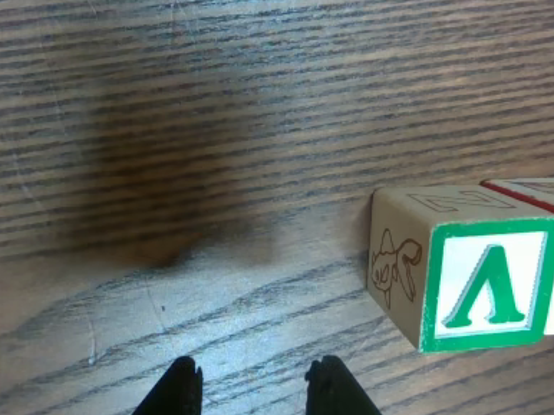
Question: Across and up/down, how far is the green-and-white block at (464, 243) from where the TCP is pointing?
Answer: right: 4.4 centimetres, up: 2.6 centimetres

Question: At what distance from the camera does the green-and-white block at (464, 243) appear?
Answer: 9.4 centimetres

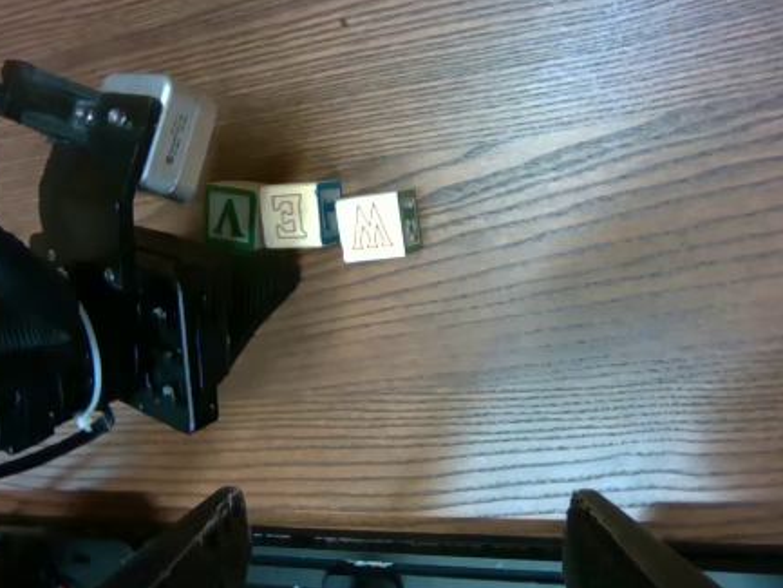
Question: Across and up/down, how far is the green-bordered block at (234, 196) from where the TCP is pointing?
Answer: left: 8.4 centimetres, up: 0.1 centimetres

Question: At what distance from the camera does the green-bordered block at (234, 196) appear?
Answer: 28.5 centimetres

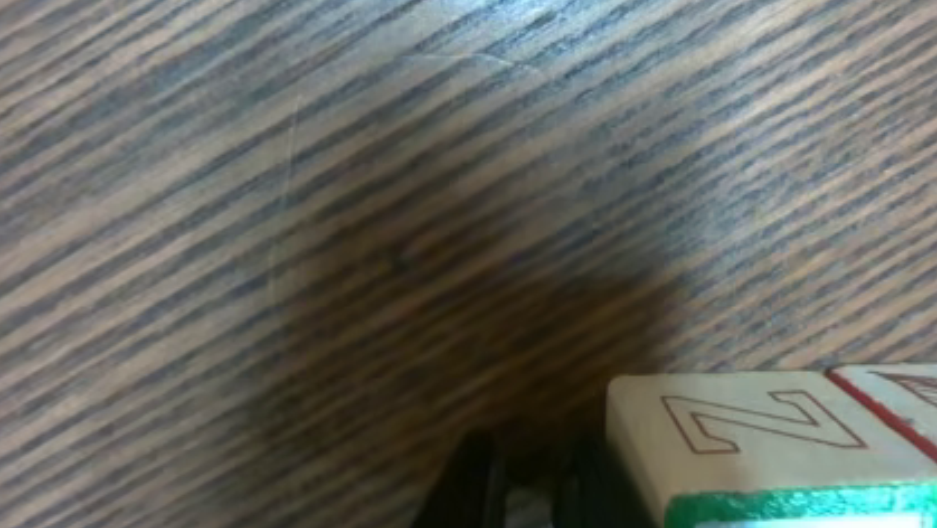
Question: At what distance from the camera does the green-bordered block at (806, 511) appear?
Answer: 6.9 centimetres

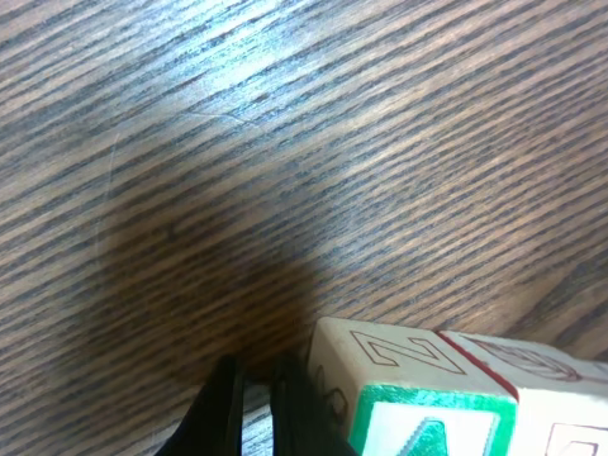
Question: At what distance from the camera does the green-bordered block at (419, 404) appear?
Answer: 7.1 centimetres

